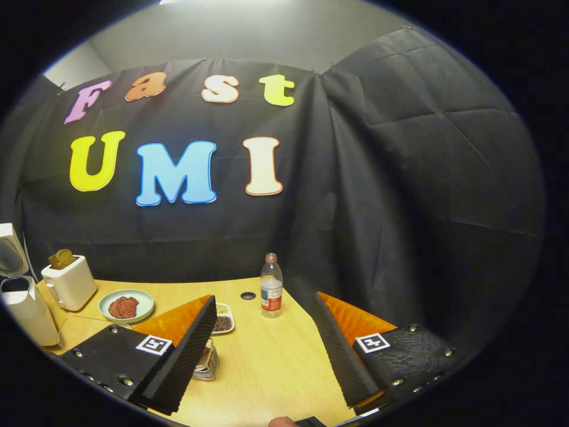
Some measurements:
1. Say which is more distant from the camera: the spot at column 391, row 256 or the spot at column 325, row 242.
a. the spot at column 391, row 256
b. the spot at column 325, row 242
b.
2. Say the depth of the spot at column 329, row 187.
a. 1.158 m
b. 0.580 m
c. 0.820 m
c.
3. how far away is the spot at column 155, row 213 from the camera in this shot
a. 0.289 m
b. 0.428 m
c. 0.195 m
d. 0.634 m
d.
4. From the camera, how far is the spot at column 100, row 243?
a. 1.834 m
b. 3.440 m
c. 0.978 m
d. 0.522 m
d.
